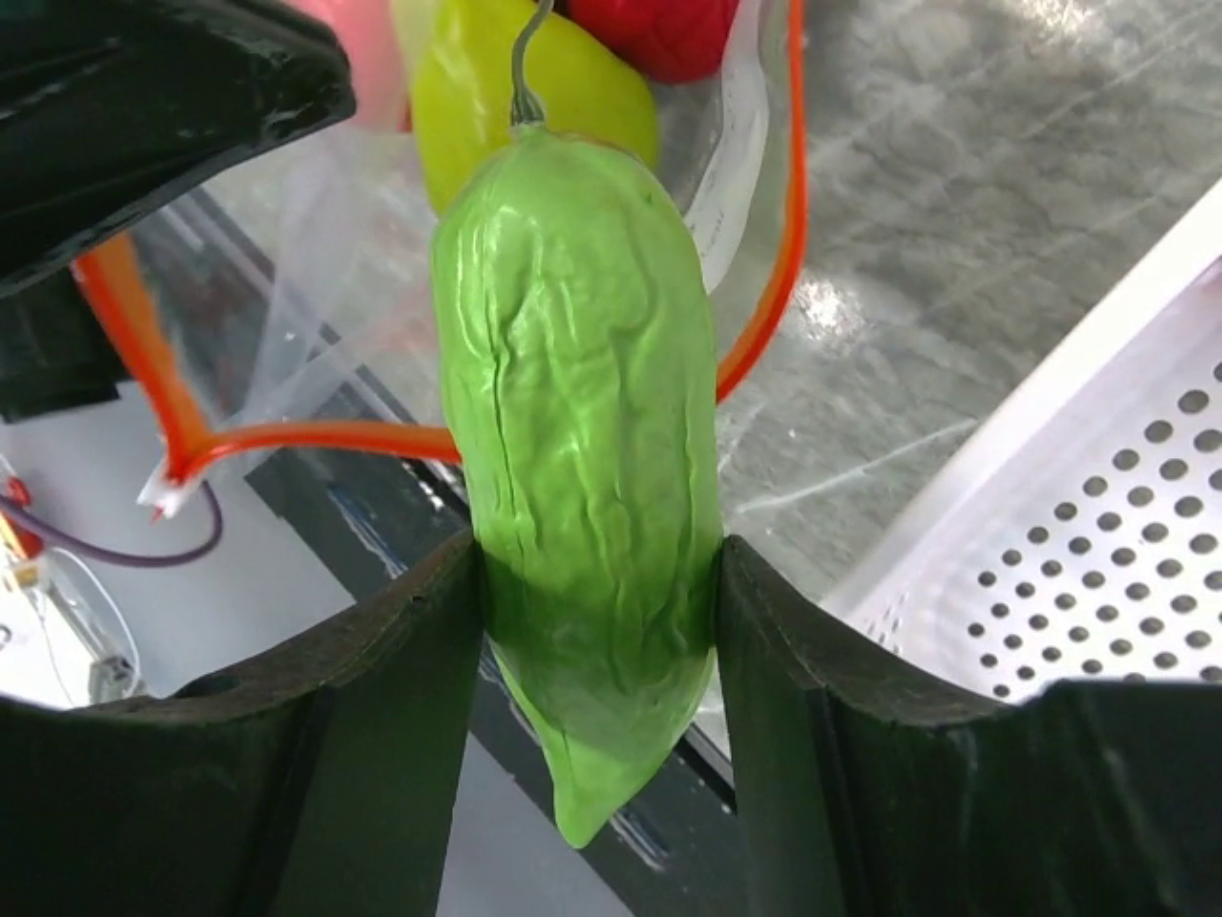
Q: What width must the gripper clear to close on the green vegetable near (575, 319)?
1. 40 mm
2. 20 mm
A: 1. 40 mm
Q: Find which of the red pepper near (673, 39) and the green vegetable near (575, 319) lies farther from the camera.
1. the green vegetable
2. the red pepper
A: 2. the red pepper
